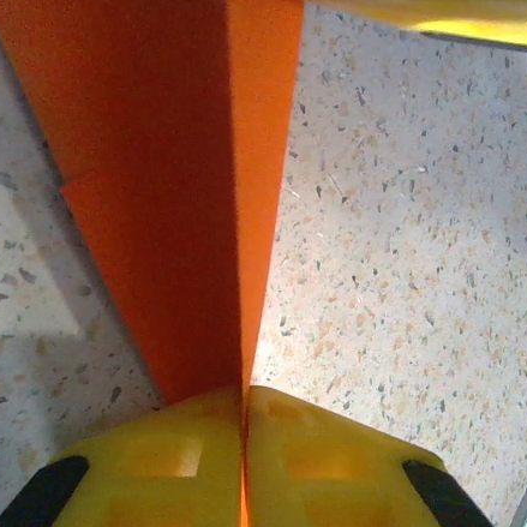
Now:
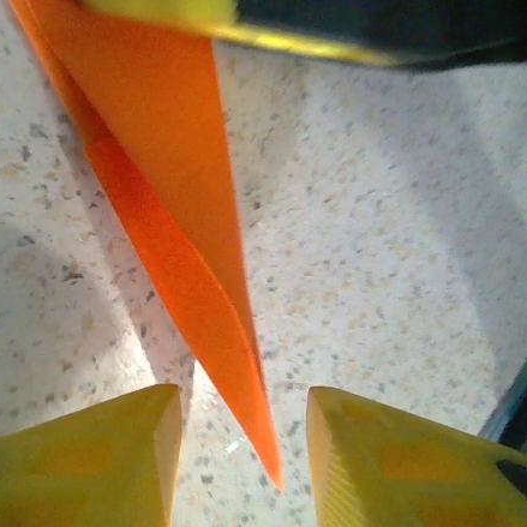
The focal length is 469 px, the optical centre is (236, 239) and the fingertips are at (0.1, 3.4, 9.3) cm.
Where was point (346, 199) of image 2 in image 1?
[370, 191]
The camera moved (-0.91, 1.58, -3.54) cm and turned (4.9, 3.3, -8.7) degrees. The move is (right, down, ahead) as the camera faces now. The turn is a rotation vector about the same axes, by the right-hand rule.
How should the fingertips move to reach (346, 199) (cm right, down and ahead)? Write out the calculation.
In image 1: (370, 191)
Lens distortion: small
Without the rotation = (370, 191) rotated by (-4.9, -3.3, 8.7) degrees = (343, 250)
Disparity in y = 250 - 199 = 51 px
Pixels from centre = 250 - 239 = 11 px
Depth = (focal length · move down - pixels from centre · move ahead) / disparity = (469 · 1.58 - 11 · (-3.54)) / 51 = (741.02 - (-38.94)) / 51 = 779.96 / 51 = 15.3 cm
Right of the camera = (x - centre x) · depth / focal length = (346 - 236) · 15.3 / 469 = 3.6 cm
Down from the camera = (y - centre y) · depth / focal length = (199 - 239) · 15.3 / 469 = -1.3 cm
Offset = (right, down, depth) - fingertips = (3.6, -1.3, 15.3) - (0.1, 3.4, 9.3) = (3.5, -4.7, 6.0) cm
Between the fingers? no
